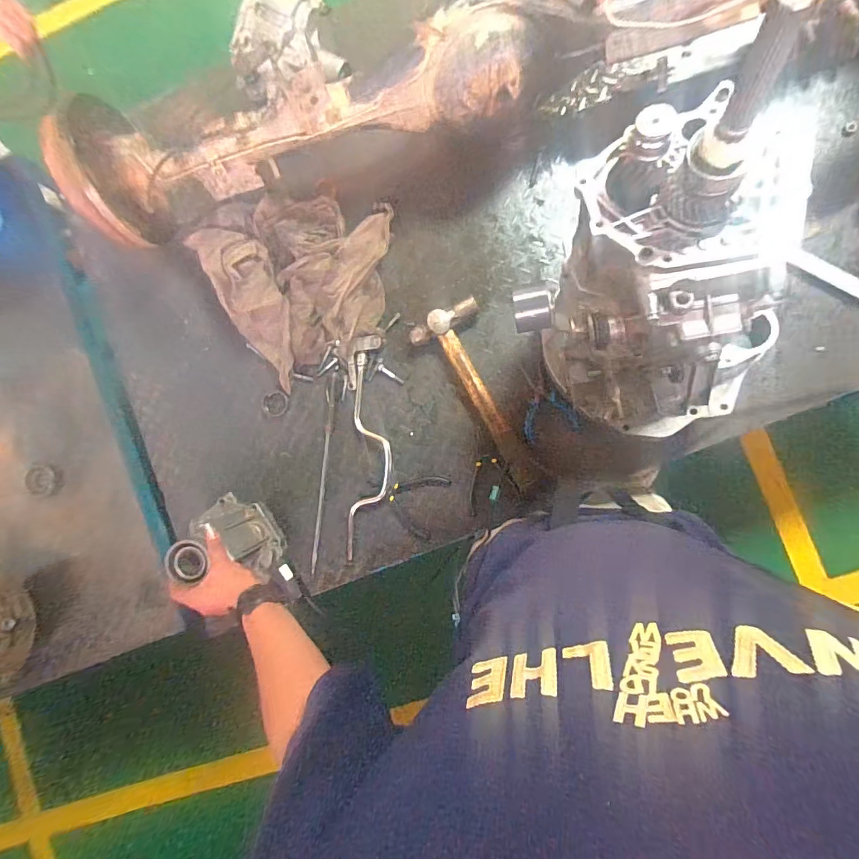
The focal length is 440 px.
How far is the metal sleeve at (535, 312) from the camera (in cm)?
46.6
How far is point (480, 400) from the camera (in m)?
0.793
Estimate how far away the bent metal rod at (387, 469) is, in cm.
83.6
